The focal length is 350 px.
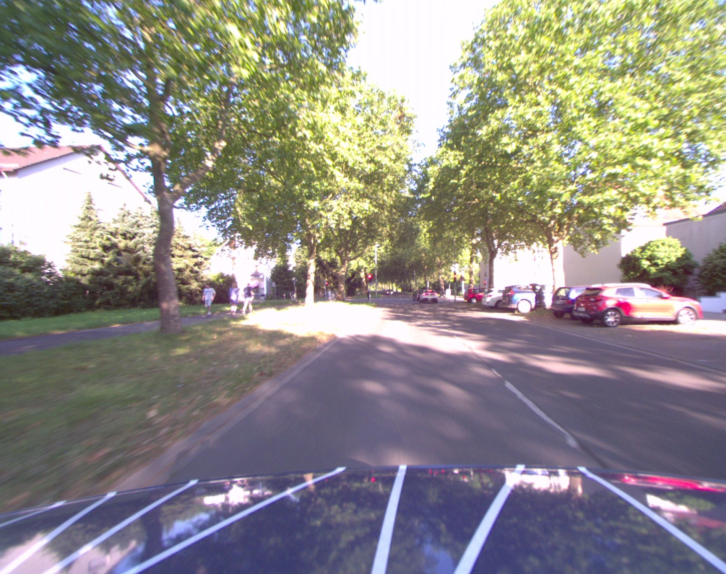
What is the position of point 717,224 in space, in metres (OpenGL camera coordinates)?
(23.94, 4.25, -20.73)

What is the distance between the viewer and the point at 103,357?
27.0ft

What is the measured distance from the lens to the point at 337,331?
13.0 meters

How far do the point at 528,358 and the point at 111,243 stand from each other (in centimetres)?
3059

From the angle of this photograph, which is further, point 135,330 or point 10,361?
point 135,330

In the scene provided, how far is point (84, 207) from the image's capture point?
2798 cm

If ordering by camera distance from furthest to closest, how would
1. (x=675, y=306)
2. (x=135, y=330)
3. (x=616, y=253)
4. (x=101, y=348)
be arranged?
(x=616, y=253), (x=135, y=330), (x=675, y=306), (x=101, y=348)

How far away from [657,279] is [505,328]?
53.0 ft

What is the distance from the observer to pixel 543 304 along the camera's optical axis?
17940 millimetres

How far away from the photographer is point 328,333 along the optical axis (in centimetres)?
1253

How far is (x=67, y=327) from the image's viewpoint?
1477 centimetres

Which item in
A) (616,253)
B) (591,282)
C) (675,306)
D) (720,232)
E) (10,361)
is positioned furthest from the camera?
(591,282)

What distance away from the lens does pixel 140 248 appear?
101ft

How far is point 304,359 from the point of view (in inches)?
330

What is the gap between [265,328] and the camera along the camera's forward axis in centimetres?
1365

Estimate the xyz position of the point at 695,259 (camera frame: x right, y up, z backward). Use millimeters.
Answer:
(23995, 1984, -22308)

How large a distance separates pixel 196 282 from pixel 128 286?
759cm

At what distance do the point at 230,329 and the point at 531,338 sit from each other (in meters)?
10.7

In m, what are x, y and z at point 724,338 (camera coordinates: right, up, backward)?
(10.02, -1.41, -8.44)

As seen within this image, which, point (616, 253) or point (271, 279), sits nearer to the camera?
point (616, 253)

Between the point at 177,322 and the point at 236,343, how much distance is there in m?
1.77

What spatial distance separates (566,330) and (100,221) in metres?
32.5

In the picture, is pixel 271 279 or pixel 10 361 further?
pixel 271 279
